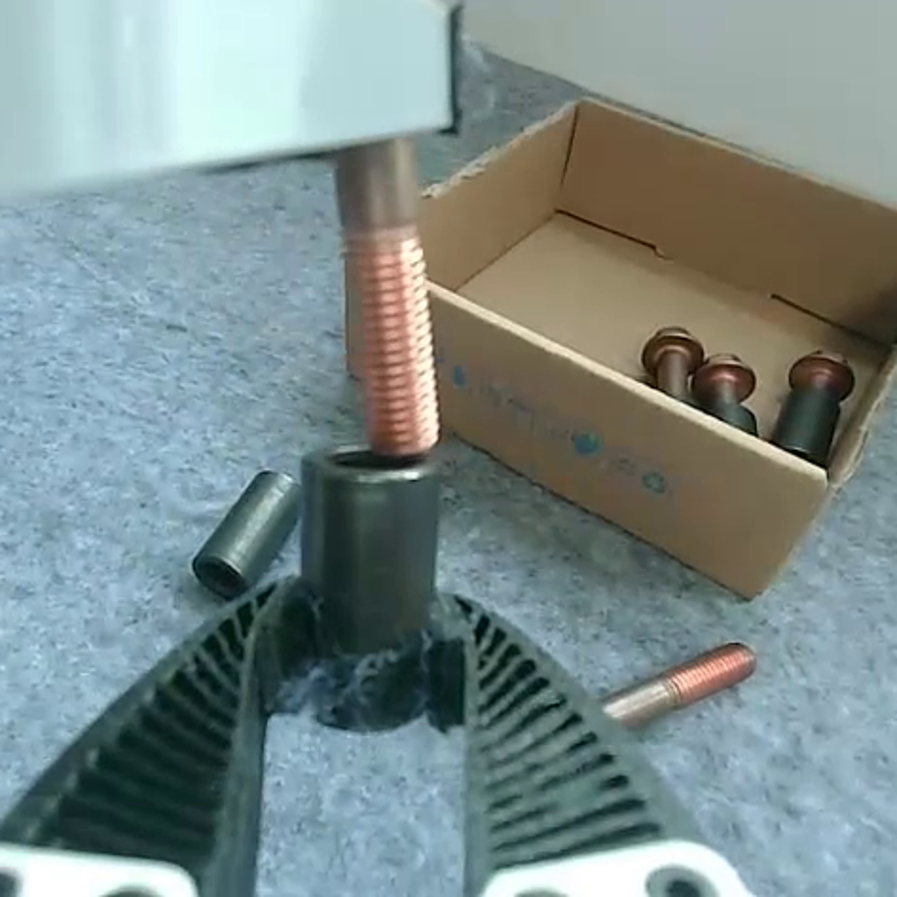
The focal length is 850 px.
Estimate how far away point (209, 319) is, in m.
0.32
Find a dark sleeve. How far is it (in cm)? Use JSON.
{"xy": [370, 545], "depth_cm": 10.4}
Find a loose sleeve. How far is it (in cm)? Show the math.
Location: (245, 533)
Edges: (226, 516), (278, 554)
Size in pixels = √((278 − 226)² + (554 − 516)²) = 64 px
Real size ≈ 1.8 cm
Depth = focal length × real size / size in pixels = 850 × 1.8 / 64 = 23.9 cm
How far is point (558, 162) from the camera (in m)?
0.36
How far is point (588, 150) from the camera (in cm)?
35.9
